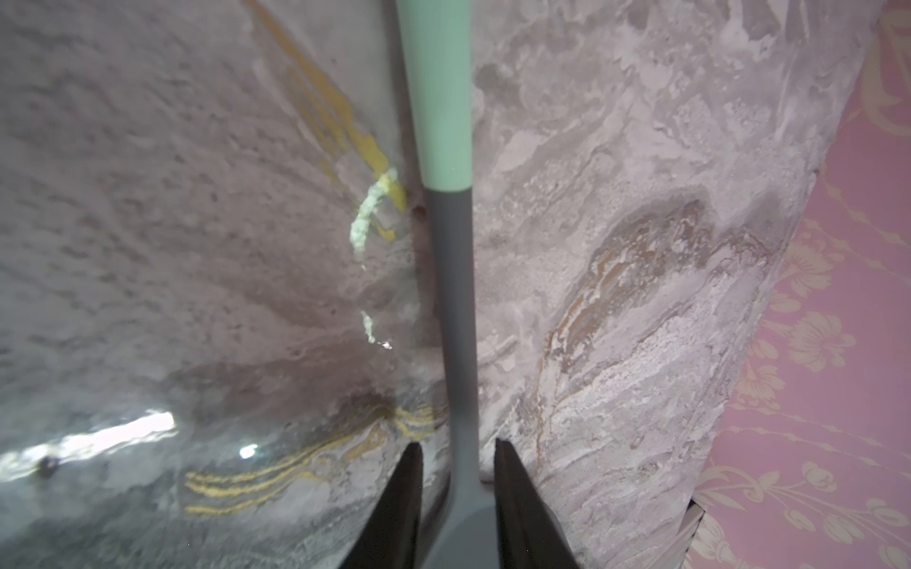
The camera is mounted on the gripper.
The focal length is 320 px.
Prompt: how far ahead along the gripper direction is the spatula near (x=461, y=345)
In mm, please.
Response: About 17 mm

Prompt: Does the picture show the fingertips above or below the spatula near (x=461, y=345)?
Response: Below

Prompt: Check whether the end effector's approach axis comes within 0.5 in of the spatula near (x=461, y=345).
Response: No

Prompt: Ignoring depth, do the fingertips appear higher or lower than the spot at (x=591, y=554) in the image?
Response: Higher

